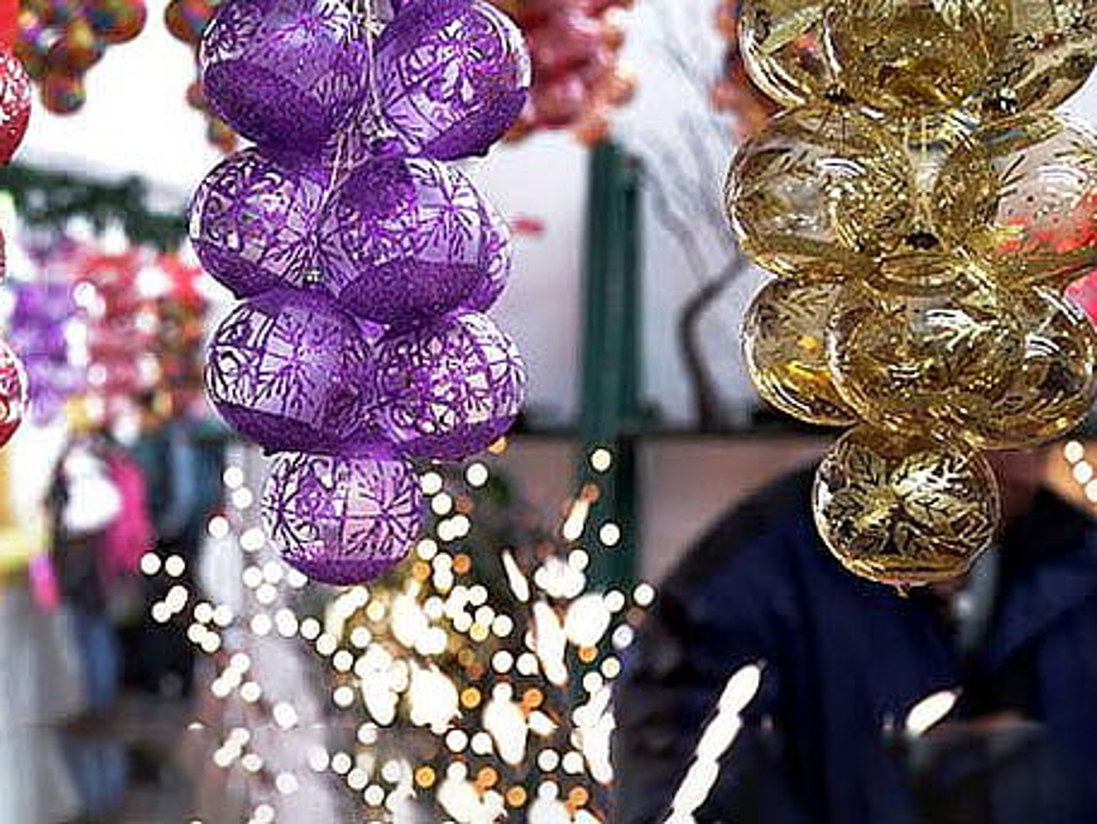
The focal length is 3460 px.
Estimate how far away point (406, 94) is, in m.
1.147
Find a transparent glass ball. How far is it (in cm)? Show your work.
Pixel: (903, 508)
Edge pixels: (814, 491), (997, 524)
Apparent size = sqrt((997 - 814)^2 + (524 - 491)^2) = 186 px
True size: about 6.0 cm
Distance = focal length * true size / apparent size = 3460 * 6.0 / 186 = 111.6 cm
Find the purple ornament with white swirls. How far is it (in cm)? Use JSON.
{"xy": [284, 63], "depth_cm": 113.4}
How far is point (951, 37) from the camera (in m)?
1.066
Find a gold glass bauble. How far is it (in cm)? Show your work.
Pixel: (922, 351)
Edge pixels: (829, 361), (1021, 344)
Apparent size = sqrt((1021 - 829)^2 + (361 - 344)^2) = 193 px
True size: about 6.0 cm
Distance = focal length * true size / apparent size = 3460 * 6.0 / 193 = 107.6 cm
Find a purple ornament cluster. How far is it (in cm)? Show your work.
Pixel: (358, 255)
Edge pixels: (358, 15), (358, 582)
Apparent size = 582 - 15 = 567 px
True size: about 18.8 cm
Distance = focal length * true size / apparent size = 3460 * 18.8 / 567 = 114.7 cm
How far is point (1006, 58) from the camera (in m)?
1.081
